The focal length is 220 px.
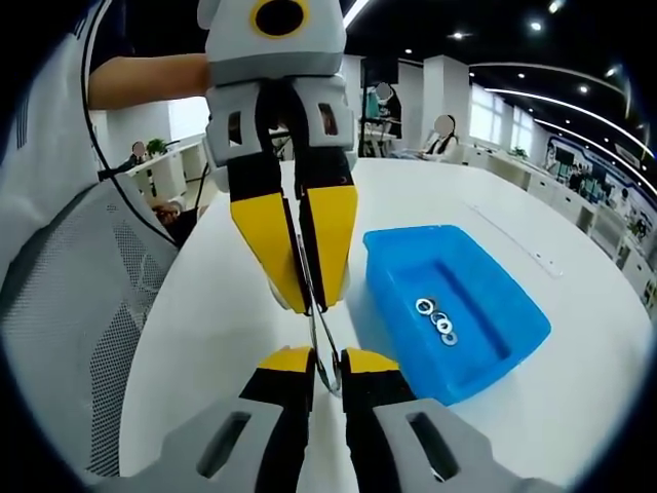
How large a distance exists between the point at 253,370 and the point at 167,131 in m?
5.177

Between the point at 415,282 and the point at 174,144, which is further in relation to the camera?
the point at 174,144

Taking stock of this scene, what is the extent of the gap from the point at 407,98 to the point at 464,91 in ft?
4.202

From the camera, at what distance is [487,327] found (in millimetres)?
163

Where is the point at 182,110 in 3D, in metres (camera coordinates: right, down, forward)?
(-3.072, -2.934, 2.990)

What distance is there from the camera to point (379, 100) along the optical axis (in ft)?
5.299

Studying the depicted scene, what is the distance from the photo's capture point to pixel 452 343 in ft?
0.507

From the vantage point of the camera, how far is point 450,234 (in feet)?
0.740

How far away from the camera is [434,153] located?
191.0cm

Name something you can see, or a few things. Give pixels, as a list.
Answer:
- tweezers (320, 333)

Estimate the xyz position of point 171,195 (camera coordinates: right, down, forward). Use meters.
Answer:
(-2.469, -0.875, 2.649)

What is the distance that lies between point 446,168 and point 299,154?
33.96 inches

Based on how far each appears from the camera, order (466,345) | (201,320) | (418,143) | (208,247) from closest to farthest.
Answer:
(466,345) < (201,320) < (208,247) < (418,143)

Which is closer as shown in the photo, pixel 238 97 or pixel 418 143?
pixel 238 97

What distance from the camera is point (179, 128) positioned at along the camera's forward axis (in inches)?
125.66

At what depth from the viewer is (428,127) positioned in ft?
11.510

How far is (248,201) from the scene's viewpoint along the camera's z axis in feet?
0.255

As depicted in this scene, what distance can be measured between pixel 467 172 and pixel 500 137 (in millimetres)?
5562
